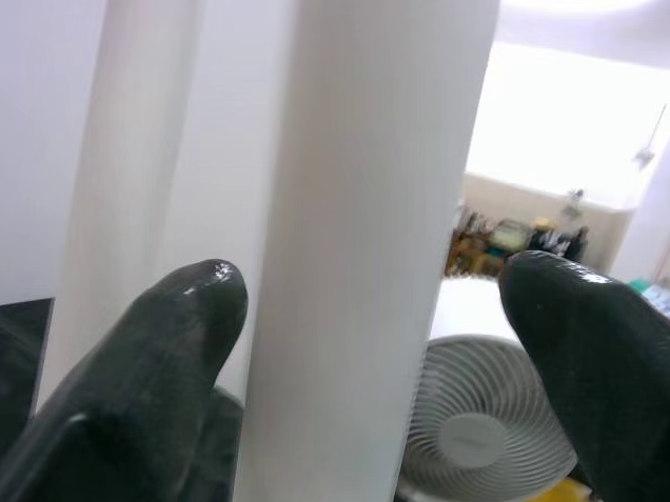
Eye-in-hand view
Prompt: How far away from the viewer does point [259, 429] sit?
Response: Its depth is about 9.8 cm.

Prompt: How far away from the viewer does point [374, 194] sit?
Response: Its depth is about 8.5 cm.

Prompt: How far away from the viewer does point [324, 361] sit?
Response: Its depth is about 9.4 cm.

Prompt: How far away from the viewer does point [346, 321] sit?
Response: Its depth is about 9.2 cm.

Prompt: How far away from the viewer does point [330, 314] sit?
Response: Its depth is about 9.2 cm.

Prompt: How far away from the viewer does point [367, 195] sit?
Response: Its depth is about 8.5 cm.

